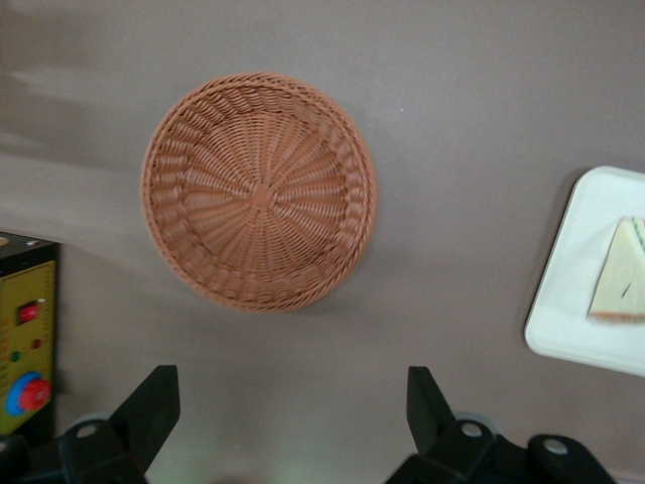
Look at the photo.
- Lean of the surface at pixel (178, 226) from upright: 38°
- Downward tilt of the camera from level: 78°
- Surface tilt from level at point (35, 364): 90°
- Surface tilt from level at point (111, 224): 0°
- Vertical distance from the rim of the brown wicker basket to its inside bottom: 43 millimeters
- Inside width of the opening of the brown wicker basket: 274 millimeters
